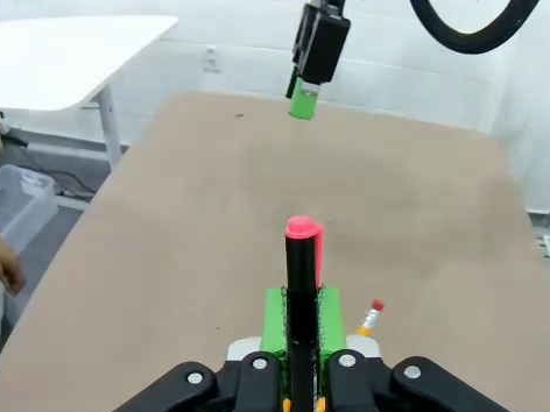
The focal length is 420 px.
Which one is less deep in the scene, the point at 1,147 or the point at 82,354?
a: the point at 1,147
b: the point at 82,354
b
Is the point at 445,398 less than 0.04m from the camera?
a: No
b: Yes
a
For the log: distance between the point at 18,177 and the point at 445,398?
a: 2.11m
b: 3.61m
a
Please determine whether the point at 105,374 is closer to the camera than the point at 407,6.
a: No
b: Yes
b
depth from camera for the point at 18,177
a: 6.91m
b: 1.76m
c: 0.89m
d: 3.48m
b
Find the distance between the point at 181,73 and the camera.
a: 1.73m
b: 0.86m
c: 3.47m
a
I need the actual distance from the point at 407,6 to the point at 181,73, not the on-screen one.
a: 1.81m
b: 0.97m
b
